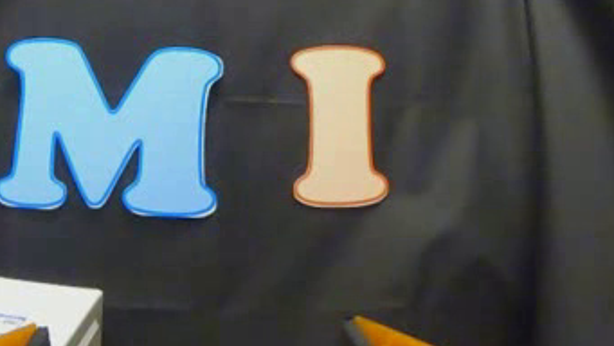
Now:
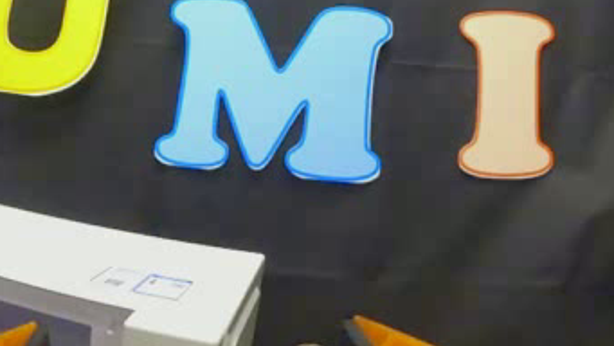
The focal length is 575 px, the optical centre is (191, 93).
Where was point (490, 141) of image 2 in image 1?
[324, 172]
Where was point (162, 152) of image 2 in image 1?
[2, 193]
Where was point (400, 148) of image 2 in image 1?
[235, 182]
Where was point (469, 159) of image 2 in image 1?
[304, 190]
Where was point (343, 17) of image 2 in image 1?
[174, 57]
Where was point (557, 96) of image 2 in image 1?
[390, 126]
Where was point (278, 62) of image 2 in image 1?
[111, 103]
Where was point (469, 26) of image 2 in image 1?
[299, 61]
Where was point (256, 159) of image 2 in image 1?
[94, 198]
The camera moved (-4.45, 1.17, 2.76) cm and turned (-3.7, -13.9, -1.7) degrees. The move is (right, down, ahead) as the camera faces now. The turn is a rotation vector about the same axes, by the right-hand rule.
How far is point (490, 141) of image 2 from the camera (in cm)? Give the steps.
In image 1: (324, 172)
Lens distortion: too large to triangulate
Estimated depth ≈ 85.0 cm
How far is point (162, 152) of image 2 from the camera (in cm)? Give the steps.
In image 1: (2, 193)
Lens distortion: too large to triangulate
Estimated depth ≈ 93.8 cm
